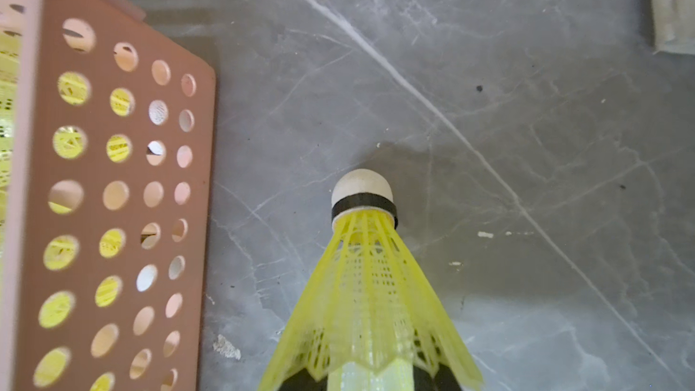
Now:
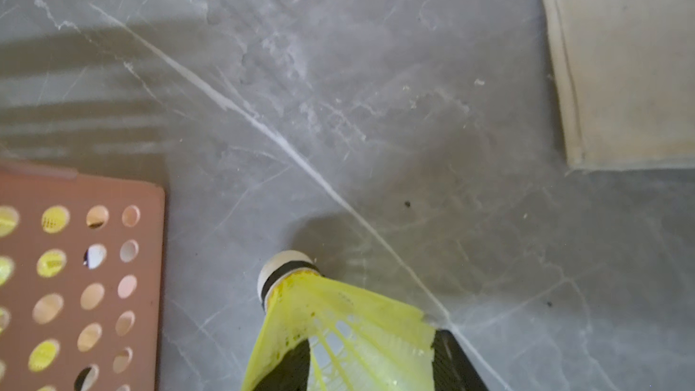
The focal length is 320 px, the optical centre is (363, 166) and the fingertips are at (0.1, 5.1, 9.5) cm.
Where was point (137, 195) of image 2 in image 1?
[193, 66]
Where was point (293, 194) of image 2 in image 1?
[356, 79]
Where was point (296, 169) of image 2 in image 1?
[360, 53]
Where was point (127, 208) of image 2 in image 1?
[185, 75]
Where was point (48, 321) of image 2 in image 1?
[119, 161]
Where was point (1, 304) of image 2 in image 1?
[79, 123]
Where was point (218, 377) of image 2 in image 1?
[271, 261]
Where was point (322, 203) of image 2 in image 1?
[387, 87]
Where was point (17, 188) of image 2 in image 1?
[94, 7]
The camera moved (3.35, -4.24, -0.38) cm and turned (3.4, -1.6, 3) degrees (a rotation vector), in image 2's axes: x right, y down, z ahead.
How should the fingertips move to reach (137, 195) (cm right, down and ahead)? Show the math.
In image 1: (193, 66)
Lens distortion: small, but non-square pixels can throw off triangulation
Estimated depth ~ 15.3 cm
Right of the camera = (x - centre x) * depth / focal length = (137 - 363) * 15.3 / 320 = -10.8 cm
Down from the camera = (y - centre y) * depth / focal length = (195 - 166) * 15.3 / 320 = 1.4 cm
Offset = (right, down, depth) - fingertips = (-10.8, 1.4, 15.3) - (0.1, 5.1, 9.5) = (-10.9, -3.7, 5.8) cm
If I closed now, would that point be between the fingertips? no
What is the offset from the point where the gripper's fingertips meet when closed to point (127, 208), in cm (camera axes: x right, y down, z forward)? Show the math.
In image 1: (185, 75)
Lens distortion: small, but non-square pixels can throw off triangulation
Estimated depth ~ 14.7 cm
Right of the camera = (x - centre x) * depth / focal length = (127 - 363) * 14.7 / 320 = -10.8 cm
Down from the camera = (y - centre y) * depth / focal length = (208 - 166) * 14.7 / 320 = 1.9 cm
Offset = (right, down, depth) - fingertips = (-10.8, 1.9, 14.7) - (0.1, 5.1, 9.5) = (-10.9, -3.2, 5.2) cm
If I closed now, would that point be between the fingertips? no
